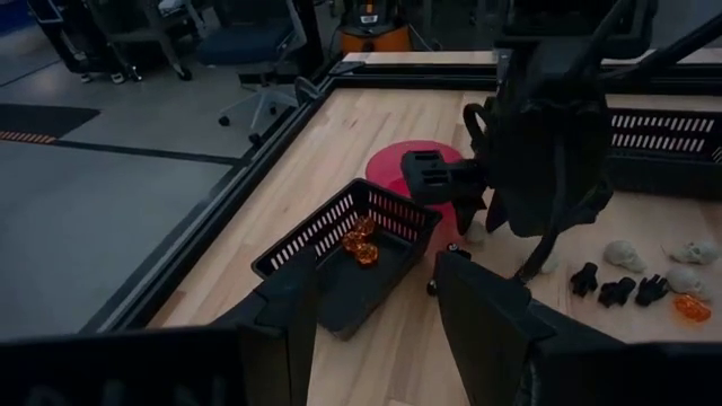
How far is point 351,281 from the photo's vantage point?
36.6 centimetres

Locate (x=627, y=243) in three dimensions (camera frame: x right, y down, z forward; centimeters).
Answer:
(24.8, 3.4, 33.9)

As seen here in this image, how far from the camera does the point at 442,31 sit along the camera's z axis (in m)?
2.976

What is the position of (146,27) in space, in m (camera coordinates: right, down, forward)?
(-1.956, -1.613, 3.255)

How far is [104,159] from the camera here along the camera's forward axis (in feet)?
7.531

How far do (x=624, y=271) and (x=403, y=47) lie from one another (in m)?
2.361

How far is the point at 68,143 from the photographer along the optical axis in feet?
8.291

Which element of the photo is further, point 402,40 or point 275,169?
point 402,40

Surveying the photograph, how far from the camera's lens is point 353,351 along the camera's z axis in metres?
0.311

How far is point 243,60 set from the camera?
77.62 inches

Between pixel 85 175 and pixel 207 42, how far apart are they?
3.569 feet

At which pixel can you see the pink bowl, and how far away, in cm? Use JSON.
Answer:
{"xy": [387, 166], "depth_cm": 45.9}

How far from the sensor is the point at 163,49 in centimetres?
316.6

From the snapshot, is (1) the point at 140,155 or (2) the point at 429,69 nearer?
(2) the point at 429,69

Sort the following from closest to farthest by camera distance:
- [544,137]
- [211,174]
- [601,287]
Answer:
[544,137] < [601,287] < [211,174]

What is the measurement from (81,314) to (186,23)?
9.911ft

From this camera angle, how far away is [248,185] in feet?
1.604

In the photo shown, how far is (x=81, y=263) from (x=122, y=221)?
266mm
